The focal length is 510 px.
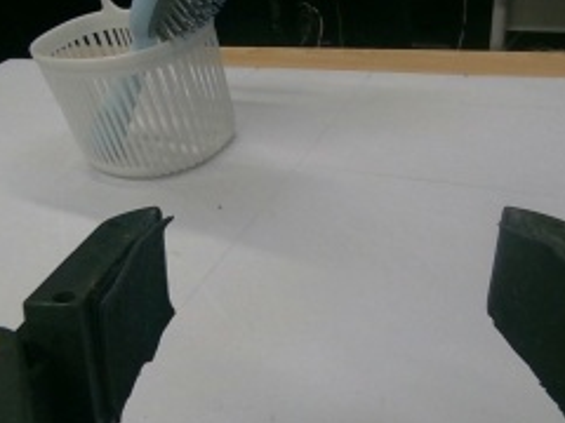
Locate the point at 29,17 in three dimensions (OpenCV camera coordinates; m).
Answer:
(-0.671, -0.515, 1.373)

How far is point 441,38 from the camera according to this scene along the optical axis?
170.0 cm

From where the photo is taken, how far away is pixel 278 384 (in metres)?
0.217

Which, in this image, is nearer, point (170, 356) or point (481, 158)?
point (170, 356)

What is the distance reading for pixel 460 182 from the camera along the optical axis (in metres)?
0.306

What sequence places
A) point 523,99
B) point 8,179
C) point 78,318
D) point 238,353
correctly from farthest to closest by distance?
point 8,179
point 523,99
point 238,353
point 78,318

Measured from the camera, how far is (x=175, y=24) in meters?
0.308

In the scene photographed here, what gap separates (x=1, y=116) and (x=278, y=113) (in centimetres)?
30.6

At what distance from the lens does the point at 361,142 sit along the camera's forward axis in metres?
0.361

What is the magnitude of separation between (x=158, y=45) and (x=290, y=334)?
19.0 cm

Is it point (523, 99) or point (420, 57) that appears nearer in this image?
point (523, 99)

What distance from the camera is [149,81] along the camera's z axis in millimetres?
322

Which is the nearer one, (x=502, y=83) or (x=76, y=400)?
(x=76, y=400)

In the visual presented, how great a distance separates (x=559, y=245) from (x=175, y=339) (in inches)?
7.83

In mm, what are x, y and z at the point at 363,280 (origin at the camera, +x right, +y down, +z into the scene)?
(41, 35, 256)

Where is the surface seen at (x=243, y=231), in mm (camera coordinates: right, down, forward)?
(-23, 12, 306)

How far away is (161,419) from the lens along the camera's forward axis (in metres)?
0.214

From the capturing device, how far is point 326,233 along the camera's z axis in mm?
290

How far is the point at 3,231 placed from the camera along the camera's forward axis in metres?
0.352

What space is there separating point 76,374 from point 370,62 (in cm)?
49.3

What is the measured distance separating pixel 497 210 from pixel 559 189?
39mm

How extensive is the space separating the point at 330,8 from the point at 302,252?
73.02 inches

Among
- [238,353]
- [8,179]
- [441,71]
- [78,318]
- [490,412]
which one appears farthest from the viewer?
[441,71]
